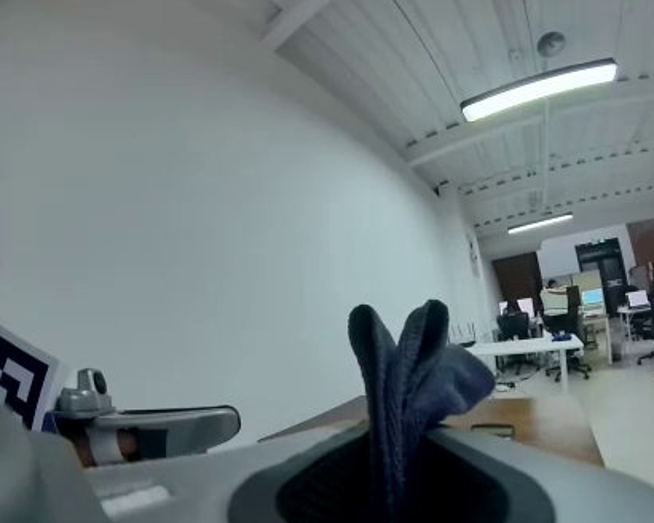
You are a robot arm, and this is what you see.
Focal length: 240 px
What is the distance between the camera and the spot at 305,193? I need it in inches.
52.1 inches
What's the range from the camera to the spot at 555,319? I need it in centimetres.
193.9 centimetres
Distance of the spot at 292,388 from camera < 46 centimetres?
no
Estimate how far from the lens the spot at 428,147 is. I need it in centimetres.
226.8 centimetres
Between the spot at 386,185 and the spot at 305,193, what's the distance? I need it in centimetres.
99.6 centimetres
